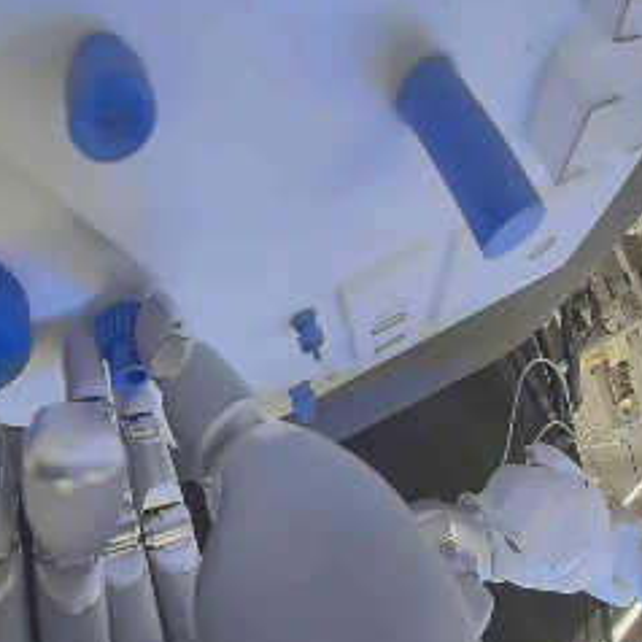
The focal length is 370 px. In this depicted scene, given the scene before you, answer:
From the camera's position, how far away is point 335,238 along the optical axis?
155 mm

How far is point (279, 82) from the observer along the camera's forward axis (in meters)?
0.088

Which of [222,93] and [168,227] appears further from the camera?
[168,227]

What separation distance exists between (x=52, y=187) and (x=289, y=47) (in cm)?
6.3

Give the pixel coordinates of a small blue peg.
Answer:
(117, 335)

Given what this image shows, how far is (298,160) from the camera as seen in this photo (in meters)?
0.112

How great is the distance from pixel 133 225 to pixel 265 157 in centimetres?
4.2

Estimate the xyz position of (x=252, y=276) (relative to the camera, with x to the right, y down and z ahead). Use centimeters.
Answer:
(-2.7, -1.5, 14.8)

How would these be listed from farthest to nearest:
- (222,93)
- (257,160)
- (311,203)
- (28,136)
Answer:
1. (311,203)
2. (257,160)
3. (222,93)
4. (28,136)

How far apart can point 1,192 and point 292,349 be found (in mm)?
180

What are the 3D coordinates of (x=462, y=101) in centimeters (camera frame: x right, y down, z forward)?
(3.9, -4.8, 9.3)

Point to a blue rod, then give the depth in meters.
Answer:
(473,152), 0.090 meters

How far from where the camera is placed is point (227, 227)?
0.120 meters

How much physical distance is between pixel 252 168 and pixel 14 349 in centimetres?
8.5

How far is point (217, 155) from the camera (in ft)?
0.316

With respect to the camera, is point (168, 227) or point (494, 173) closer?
point (494, 173)

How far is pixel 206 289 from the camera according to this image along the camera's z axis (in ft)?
0.463

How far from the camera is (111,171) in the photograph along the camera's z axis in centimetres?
8.1

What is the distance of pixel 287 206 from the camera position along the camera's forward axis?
12.6 cm
